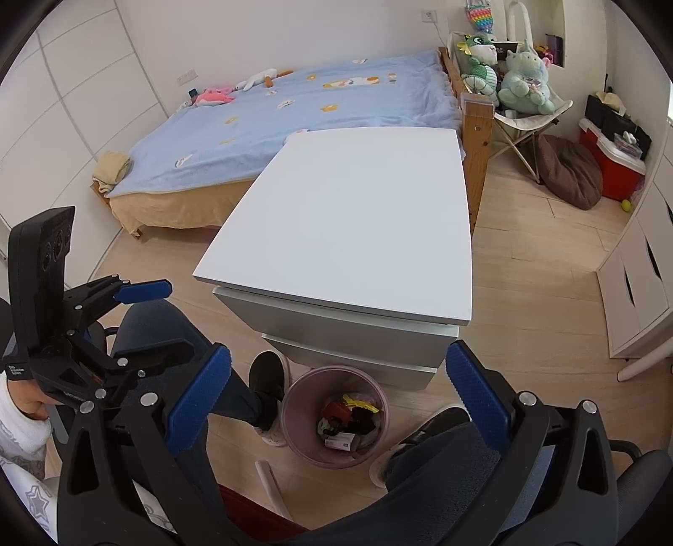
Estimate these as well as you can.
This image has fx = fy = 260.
Under 90 cm from the camera, the point at column 356, row 150?
A. Yes
B. No
A.
Given 20 cm, is the point at column 310, row 186 nearer the camera than that?
A. Yes
B. No
B.
Find the distance between the point at column 310, row 186 and the point at column 196, row 113.
A. 550 cm
B. 292 cm
C. 156 cm
C.
Along the viewing direction, how far away is the point at column 176, row 238?
A. 124 cm
B. 263 cm
A.
From where this photo was taken, how far away is the point at column 225, row 158?
A. 542 cm
B. 137 cm
C. 272 cm
D. 69 cm
D.
Given the point at column 377, row 322 and the point at column 196, row 113, return the one closer to the camera.
A. the point at column 377, row 322
B. the point at column 196, row 113
A.
